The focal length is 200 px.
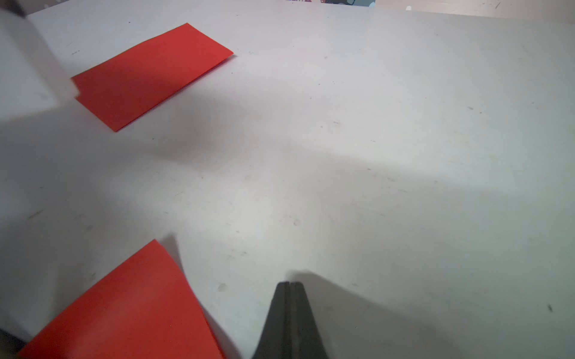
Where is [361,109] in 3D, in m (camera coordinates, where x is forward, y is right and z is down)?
(0.180, 0.065, -0.056)

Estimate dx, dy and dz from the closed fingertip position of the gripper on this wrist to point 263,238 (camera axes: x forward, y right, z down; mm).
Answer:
(21, -15, -18)

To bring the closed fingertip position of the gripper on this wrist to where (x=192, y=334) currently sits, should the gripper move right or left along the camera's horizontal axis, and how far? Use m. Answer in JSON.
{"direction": "left", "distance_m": 0.044}

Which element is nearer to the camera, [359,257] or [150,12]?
[359,257]

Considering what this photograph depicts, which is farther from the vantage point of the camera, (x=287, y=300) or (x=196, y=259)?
(x=196, y=259)

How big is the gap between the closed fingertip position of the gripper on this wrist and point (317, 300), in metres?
0.015

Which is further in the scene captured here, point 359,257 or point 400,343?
point 359,257

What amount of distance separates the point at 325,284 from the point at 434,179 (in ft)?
0.326

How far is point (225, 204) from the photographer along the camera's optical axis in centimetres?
13.0

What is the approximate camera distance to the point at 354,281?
0.103m

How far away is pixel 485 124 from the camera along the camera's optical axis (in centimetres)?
16.4

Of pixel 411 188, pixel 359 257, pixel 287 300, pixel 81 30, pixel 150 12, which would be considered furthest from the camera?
pixel 150 12

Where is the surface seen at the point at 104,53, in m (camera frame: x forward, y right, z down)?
(0.265, -0.242, -0.152)

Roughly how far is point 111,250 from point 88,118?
0.141 m

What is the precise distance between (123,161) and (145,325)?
0.115m

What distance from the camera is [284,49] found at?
0.251 metres

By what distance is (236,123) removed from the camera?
0.174 meters

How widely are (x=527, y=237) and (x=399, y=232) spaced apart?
70mm

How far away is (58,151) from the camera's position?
6.43 inches

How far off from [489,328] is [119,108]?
0.958 feet

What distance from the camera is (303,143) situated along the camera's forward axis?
15.9cm

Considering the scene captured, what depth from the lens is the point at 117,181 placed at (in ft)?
0.471

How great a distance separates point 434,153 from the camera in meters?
0.149

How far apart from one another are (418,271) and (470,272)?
26 millimetres

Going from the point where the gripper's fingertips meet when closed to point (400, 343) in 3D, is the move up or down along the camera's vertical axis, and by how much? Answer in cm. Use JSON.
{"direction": "down", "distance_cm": 1.8}

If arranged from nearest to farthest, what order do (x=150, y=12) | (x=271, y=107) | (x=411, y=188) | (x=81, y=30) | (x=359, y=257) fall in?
(x=359, y=257) → (x=411, y=188) → (x=271, y=107) → (x=81, y=30) → (x=150, y=12)

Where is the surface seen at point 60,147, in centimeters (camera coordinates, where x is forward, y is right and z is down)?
(16.6, -18.8, -2.3)
